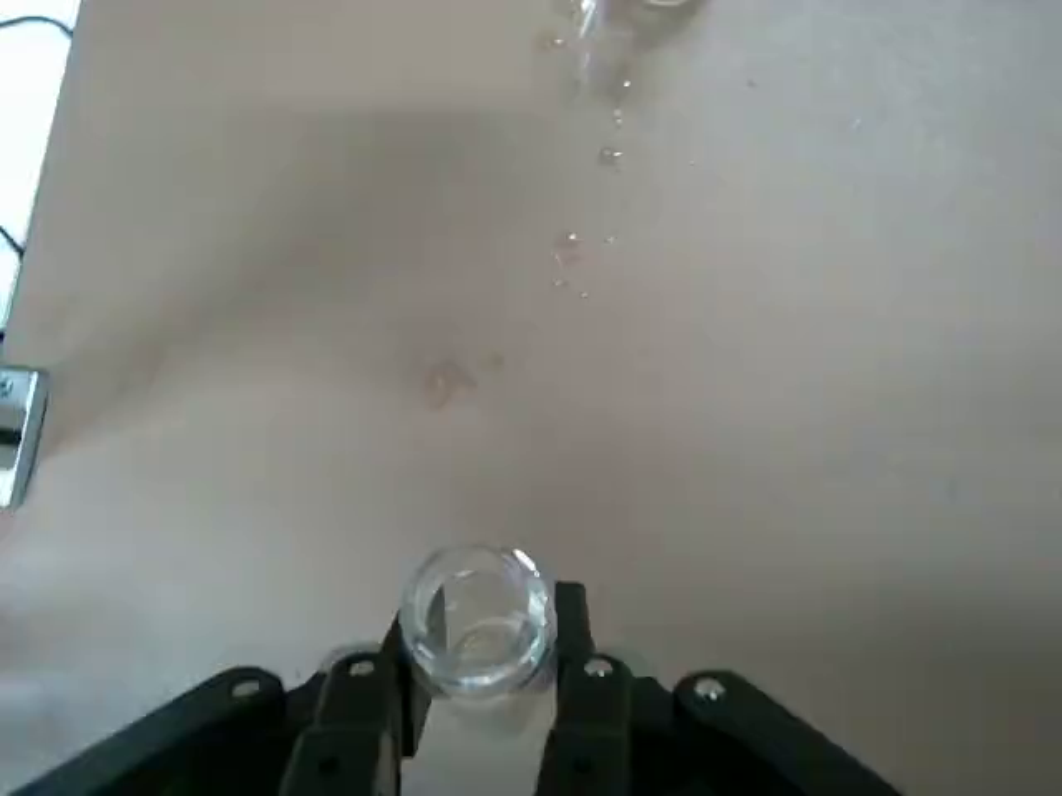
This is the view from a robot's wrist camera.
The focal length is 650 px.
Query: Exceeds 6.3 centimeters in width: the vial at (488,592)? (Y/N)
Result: N
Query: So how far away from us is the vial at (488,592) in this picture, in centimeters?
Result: Estimated at 13.4 centimeters.
